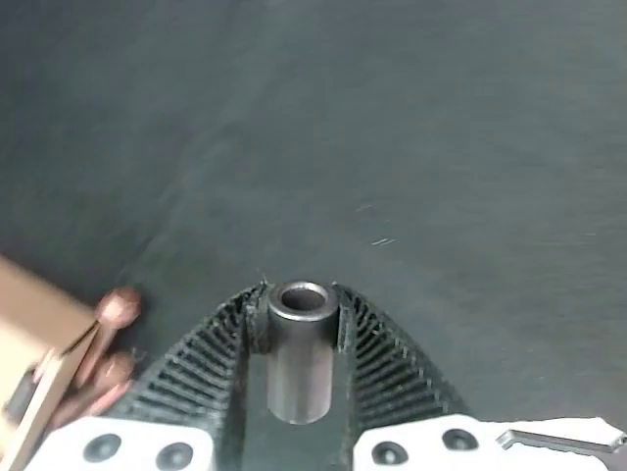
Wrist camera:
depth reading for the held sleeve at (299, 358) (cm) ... 12.0
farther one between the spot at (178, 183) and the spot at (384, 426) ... spot at (178, 183)
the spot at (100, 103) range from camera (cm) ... 22.1
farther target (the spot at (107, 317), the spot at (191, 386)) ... spot at (107, 317)
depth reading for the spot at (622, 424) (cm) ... 24.4
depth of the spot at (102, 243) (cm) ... 24.9
